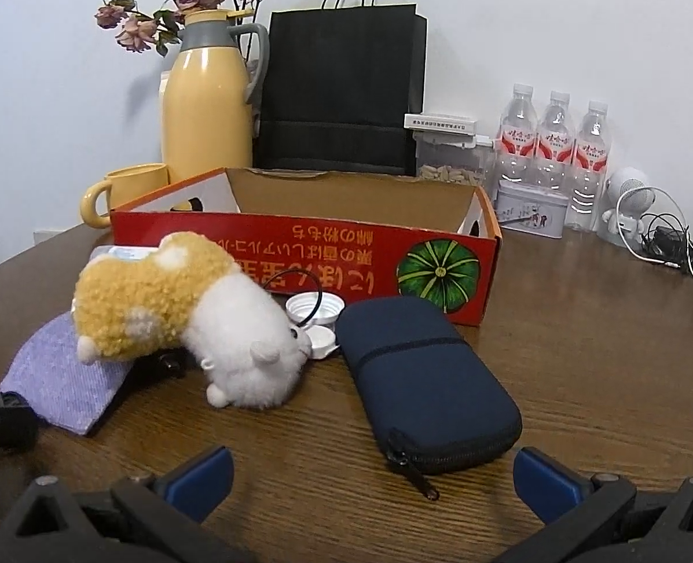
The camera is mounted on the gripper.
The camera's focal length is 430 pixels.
(1) quick q: pixel column 39, row 166 under 210cm from the cam? Return a boolean.
Solution: True
(2) Pixel column 39, row 166 and pixel column 481, row 189: distance, in cm?
Solution: The Euclidean distance from pixel column 39, row 166 to pixel column 481, row 189 measures 128.8cm.
(3) depth from camera for pixel column 409, row 80
Answer in cm.
Solution: The image puts pixel column 409, row 80 at a depth of 57.9cm.
(4) how far away is pixel column 409, row 80 from pixel column 538, row 320
Answer in cm.
Solution: Pixel column 409, row 80 lies at a distance from pixel column 538, row 320 of about 41.8cm.
(5) Would you say pixel column 282, row 518 is behind pixel column 481, row 189, depth-wise, from the camera's view? Return a boolean.
Solution: False
(6) Measure the straight-line distance from pixel column 195, row 315 to pixel column 649, row 128. Answer in cm.
Solution: Going straight from pixel column 195, row 315 to pixel column 649, row 128 covers 73.9cm.
(7) Could you check which is nearer to the camera, pixel column 538, row 320 or pixel column 195, row 315?
Solution: Between pixel column 538, row 320 and pixel column 195, row 315, the lens is nearest to pixel column 195, row 315.
